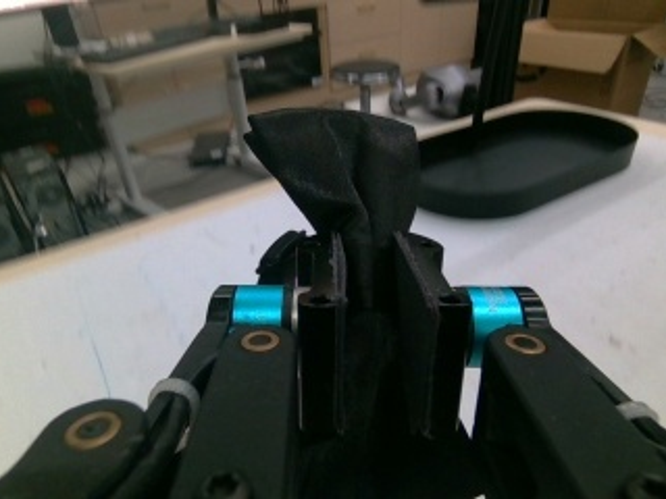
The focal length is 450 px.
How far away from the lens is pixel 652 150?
53.3cm

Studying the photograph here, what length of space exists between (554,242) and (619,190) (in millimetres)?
131

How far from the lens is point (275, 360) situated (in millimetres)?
66

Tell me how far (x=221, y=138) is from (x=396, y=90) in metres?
1.074

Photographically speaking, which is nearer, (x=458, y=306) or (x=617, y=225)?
(x=458, y=306)

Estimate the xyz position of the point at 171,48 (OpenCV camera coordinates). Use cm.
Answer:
(-51.5, -64.0, 142.1)

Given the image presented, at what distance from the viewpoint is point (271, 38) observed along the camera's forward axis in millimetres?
1556

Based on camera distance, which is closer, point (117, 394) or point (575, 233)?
point (117, 394)

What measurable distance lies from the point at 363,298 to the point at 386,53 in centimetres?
323.1

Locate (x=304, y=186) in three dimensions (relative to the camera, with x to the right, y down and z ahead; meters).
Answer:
(-0.007, -0.016, 0.113)

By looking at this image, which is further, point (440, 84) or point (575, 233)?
point (440, 84)

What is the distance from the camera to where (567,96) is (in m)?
1.921

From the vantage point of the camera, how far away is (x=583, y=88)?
1864 millimetres

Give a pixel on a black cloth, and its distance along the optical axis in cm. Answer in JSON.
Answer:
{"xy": [340, 177], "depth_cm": 11.4}

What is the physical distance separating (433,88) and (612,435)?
2514mm

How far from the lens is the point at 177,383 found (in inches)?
2.69

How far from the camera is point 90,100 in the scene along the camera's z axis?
2361 mm

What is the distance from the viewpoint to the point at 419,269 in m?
0.093
